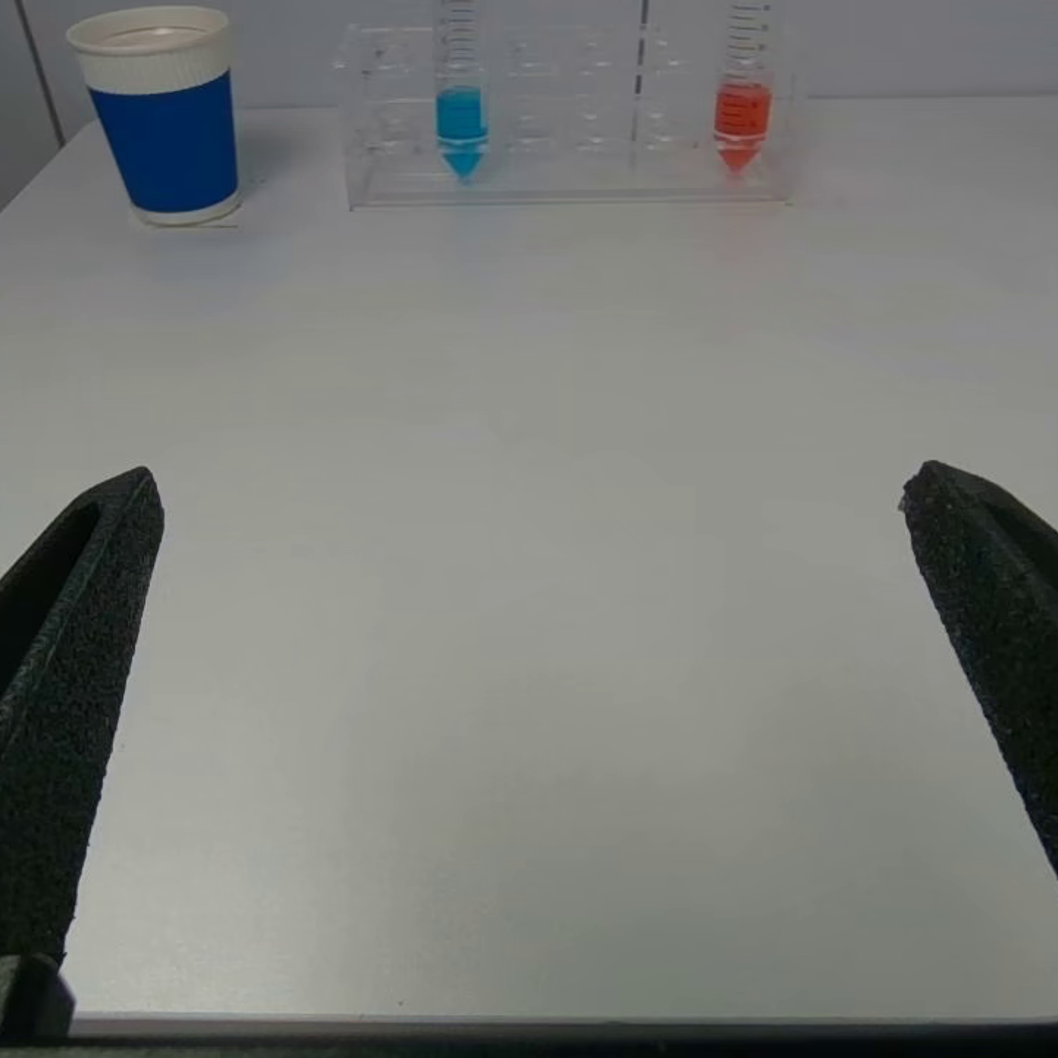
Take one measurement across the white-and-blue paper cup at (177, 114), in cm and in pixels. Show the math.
True size ~ 6.3 cm
Edge pixels: (102, 120), (233, 110)
Size in pixels = sqrt((233 - 102)**2 + (120 - 110)**2) = 131 px
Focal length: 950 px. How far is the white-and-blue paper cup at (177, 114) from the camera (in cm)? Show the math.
Distance = focal length * true size / size in pixels = 950 * 6.3 / 131 = 45.7 cm
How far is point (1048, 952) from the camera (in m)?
0.207
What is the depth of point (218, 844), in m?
0.233
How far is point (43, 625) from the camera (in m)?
0.090
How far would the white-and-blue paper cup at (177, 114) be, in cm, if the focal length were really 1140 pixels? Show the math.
Distance = focal length * true size / size in pixels = 1140 * 6.3 / 131 = 54.8 cm
